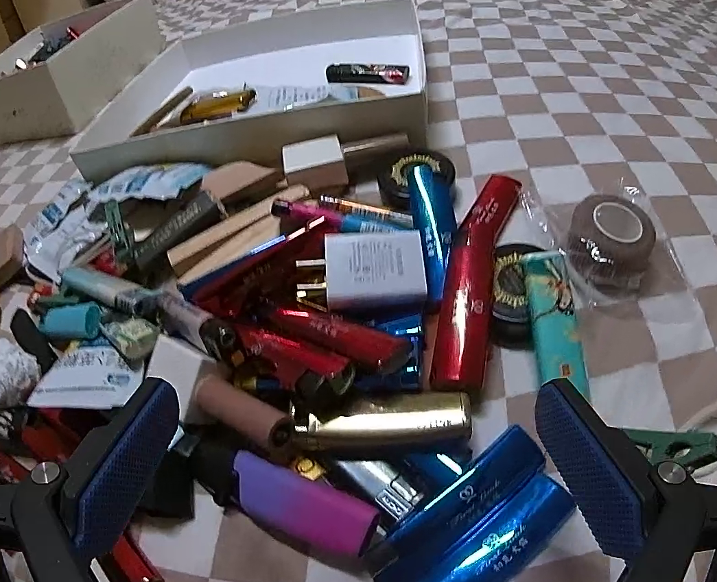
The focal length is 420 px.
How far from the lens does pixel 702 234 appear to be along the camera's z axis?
0.20m

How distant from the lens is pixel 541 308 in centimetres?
17.1

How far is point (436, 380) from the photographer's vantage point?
16.5cm

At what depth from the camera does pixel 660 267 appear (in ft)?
0.64

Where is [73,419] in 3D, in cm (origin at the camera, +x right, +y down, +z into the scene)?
(-14.2, 6.7, 17.1)

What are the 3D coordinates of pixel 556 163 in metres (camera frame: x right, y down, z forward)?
(0.137, -0.086, 0.260)

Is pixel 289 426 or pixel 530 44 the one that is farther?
pixel 530 44

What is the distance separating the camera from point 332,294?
18.9 cm

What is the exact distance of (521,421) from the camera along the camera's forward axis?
0.540 ft

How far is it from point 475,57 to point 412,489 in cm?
41.2

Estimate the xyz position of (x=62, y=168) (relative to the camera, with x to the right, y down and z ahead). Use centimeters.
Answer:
(-34.1, -13.5, 38.5)

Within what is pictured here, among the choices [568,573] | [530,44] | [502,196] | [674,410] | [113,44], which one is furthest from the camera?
[113,44]

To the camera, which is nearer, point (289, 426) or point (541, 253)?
point (289, 426)

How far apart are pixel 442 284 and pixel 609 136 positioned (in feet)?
0.69

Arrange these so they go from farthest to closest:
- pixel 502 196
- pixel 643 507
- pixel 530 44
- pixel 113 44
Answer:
pixel 113 44 > pixel 530 44 > pixel 502 196 > pixel 643 507

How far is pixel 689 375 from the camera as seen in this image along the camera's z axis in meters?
0.15

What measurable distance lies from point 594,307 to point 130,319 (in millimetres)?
240

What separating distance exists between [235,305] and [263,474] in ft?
0.30

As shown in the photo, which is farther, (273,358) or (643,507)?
(273,358)

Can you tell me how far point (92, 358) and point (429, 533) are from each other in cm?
17.8

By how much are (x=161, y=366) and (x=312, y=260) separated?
0.297ft

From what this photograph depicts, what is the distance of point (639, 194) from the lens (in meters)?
0.23

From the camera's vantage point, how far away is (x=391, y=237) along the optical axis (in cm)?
20.0
